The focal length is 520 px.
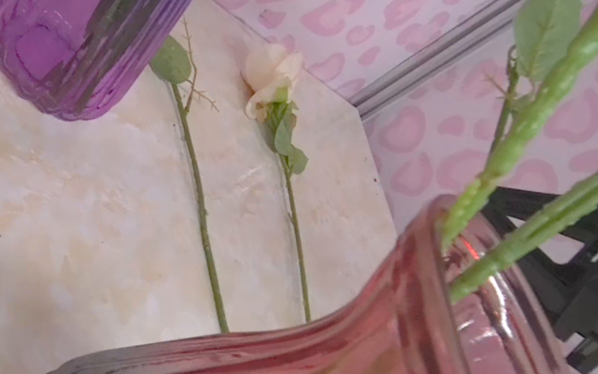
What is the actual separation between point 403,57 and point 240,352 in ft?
2.60

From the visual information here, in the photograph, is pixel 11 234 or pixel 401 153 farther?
pixel 401 153

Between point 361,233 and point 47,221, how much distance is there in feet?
1.60

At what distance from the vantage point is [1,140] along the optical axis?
0.30 m

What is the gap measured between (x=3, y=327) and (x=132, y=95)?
244 millimetres

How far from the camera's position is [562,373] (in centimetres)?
19.7

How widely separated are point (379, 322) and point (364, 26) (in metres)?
0.74

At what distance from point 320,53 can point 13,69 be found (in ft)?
1.92

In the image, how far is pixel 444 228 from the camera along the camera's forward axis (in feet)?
0.51

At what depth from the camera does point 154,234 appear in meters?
0.38

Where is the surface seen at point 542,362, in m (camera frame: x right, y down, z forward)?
(0.075, 0.055, 0.195)

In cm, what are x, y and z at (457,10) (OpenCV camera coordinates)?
(19.7, -21.8, 88.1)

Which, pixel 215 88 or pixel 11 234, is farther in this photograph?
pixel 215 88

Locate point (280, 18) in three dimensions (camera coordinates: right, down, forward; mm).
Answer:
(-36, -207, 773)

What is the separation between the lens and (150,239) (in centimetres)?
37.9

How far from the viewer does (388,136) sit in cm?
96.1

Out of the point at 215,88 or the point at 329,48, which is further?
the point at 329,48

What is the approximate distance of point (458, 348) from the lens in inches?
4.91

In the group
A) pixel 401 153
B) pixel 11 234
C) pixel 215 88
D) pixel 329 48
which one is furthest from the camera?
pixel 401 153

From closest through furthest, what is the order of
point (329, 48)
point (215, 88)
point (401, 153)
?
point (215, 88), point (329, 48), point (401, 153)

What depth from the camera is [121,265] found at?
0.34 m

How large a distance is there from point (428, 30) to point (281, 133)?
372 millimetres

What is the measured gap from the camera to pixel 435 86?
0.94 m
